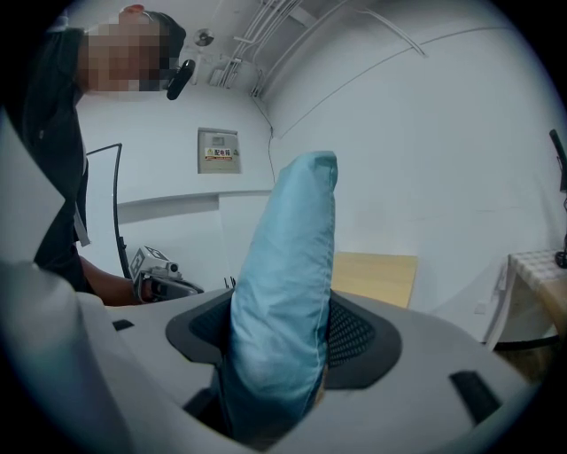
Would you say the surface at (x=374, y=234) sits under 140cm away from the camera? Yep
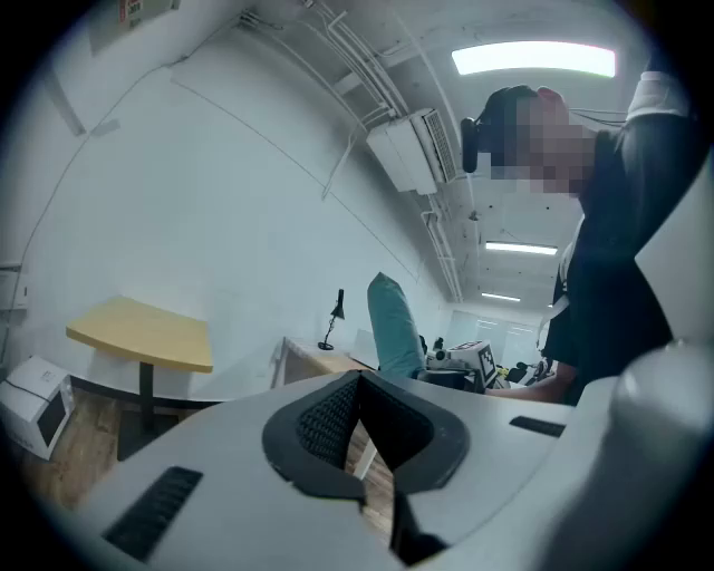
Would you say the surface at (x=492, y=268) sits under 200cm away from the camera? Nope
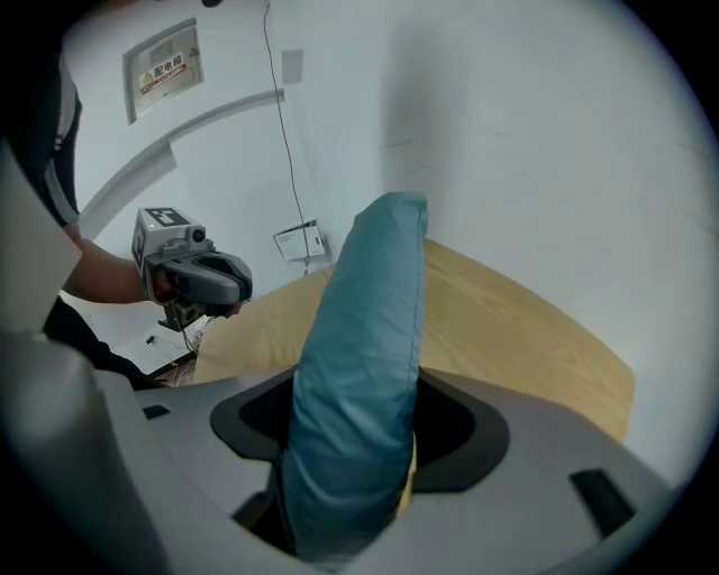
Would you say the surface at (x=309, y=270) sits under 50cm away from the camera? Nope
